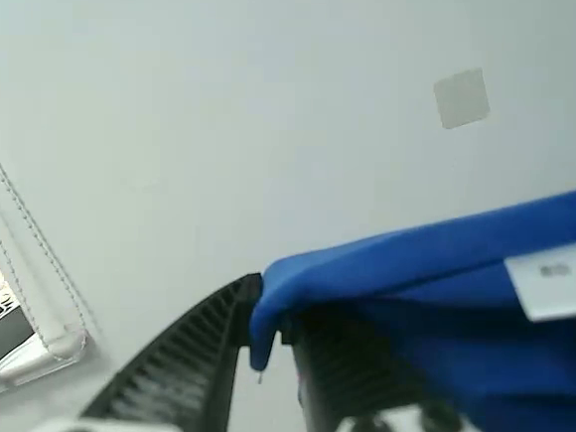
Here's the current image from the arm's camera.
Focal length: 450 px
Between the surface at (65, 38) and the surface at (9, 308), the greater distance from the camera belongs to the surface at (9, 308).
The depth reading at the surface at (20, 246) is 0.64 m.
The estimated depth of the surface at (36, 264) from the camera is 0.64 m.
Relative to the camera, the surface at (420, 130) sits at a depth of 0.59 m.
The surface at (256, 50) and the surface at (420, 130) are 0.24 m apart.
